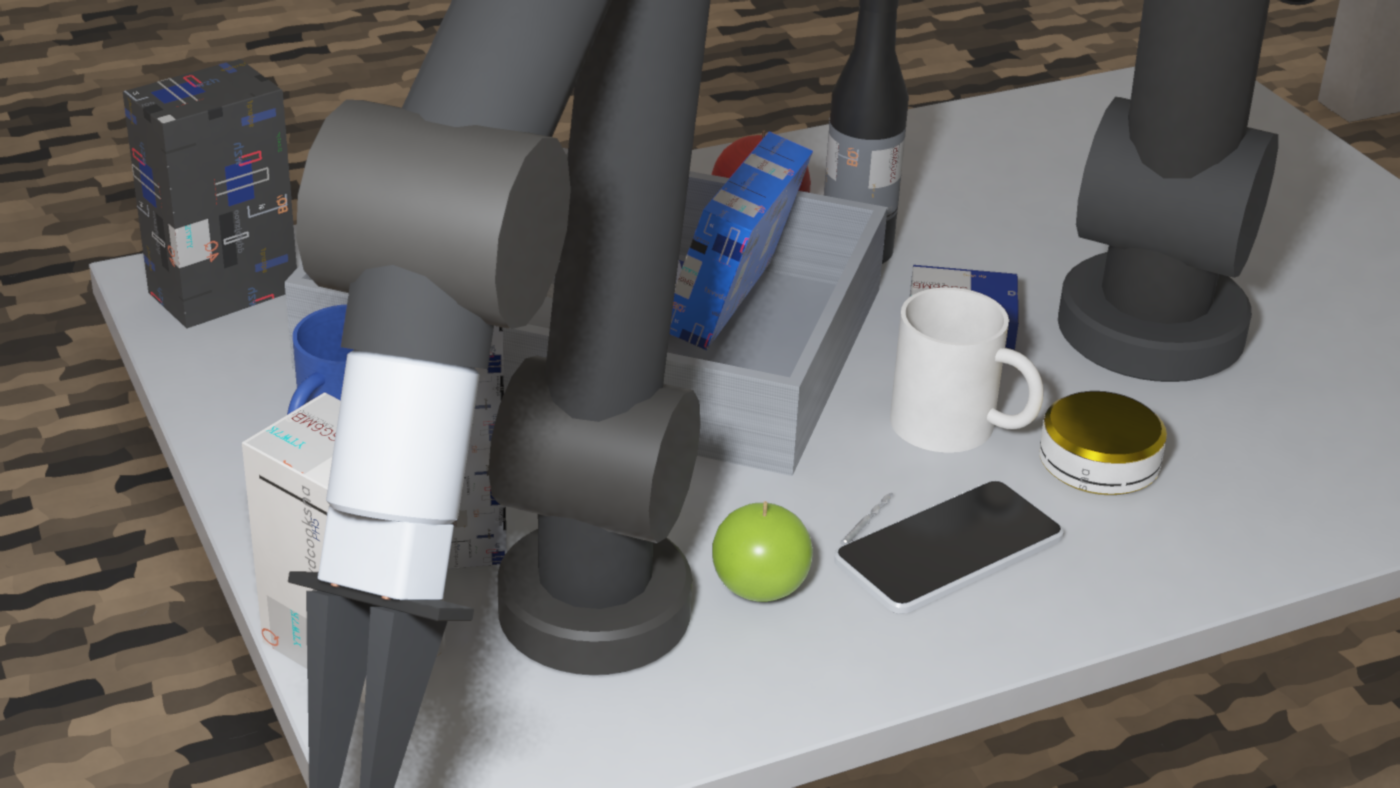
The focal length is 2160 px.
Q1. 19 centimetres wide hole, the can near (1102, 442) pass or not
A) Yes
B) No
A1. A) Yes

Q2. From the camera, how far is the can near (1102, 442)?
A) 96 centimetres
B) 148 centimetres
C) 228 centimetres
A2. B) 148 centimetres

